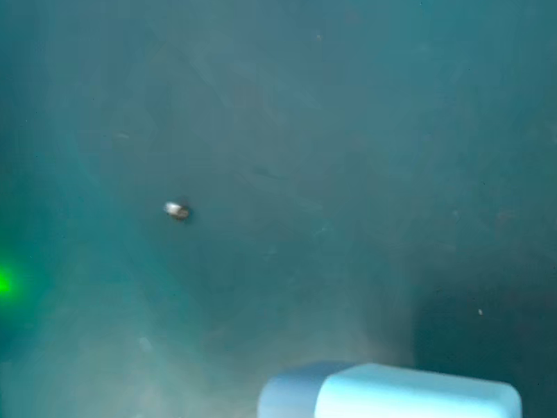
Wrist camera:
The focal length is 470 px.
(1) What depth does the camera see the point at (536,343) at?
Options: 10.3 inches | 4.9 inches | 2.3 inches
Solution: 4.9 inches
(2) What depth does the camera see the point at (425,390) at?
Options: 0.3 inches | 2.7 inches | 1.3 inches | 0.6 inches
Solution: 2.7 inches
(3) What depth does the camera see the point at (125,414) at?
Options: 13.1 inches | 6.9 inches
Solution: 6.9 inches
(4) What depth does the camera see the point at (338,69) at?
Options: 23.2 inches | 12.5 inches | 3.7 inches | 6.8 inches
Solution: 6.8 inches
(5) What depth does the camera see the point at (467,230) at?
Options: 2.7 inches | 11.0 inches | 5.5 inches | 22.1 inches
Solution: 5.5 inches
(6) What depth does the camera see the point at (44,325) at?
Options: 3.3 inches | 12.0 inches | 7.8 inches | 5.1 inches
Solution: 7.8 inches
